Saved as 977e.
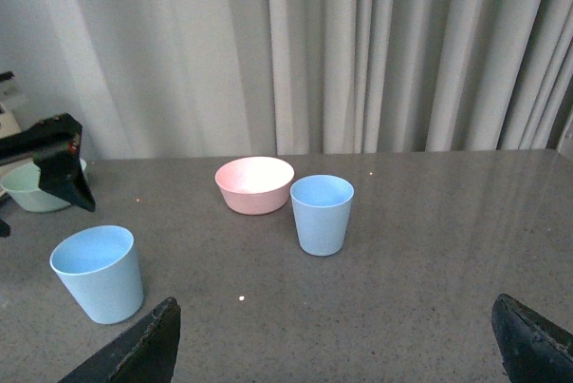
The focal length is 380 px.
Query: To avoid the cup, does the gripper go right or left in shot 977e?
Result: right
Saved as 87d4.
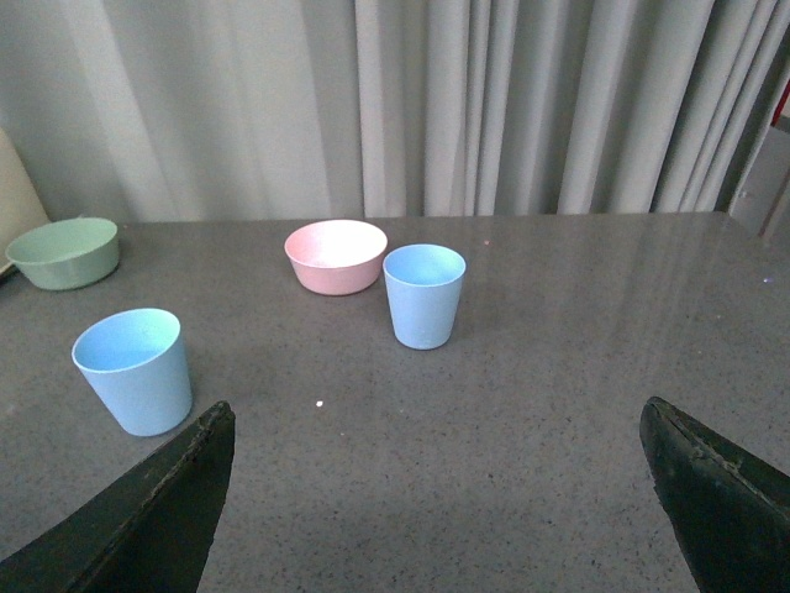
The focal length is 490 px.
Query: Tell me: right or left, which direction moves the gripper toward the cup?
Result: left
